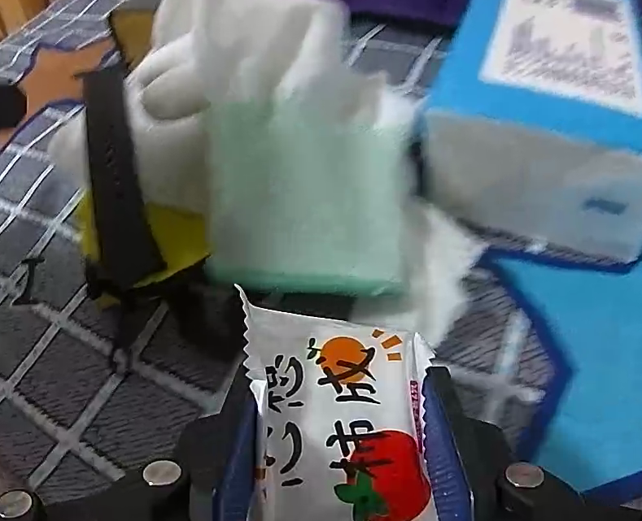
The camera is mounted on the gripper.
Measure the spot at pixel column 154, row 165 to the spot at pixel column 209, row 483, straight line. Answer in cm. 14.2 cm
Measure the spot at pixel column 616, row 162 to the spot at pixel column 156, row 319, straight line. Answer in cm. 17.6 cm
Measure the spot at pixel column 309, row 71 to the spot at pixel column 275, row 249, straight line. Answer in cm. 6.1 cm
